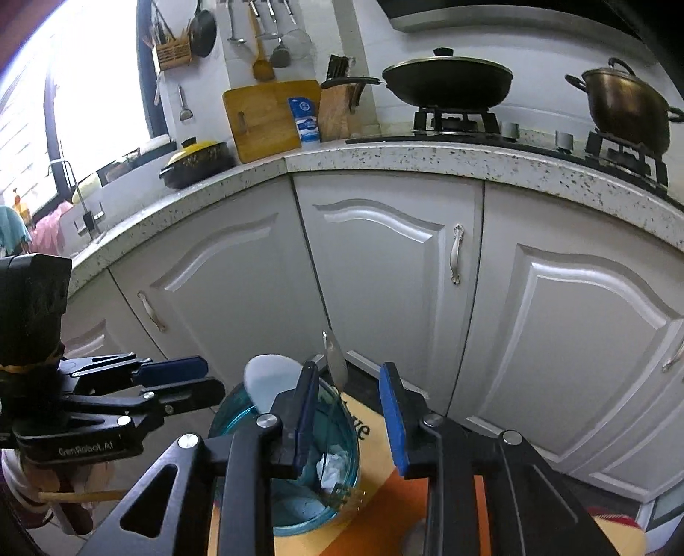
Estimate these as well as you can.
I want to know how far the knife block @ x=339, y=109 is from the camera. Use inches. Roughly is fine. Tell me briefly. 28 inches from the camera.
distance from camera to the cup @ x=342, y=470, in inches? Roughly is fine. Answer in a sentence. It's about 6 inches away.
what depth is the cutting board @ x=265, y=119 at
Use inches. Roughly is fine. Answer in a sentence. I'd estimate 28 inches.
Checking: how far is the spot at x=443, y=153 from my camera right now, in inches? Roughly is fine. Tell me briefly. About 12 inches.
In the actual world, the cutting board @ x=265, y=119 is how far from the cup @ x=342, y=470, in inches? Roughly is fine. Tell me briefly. About 37 inches apart.
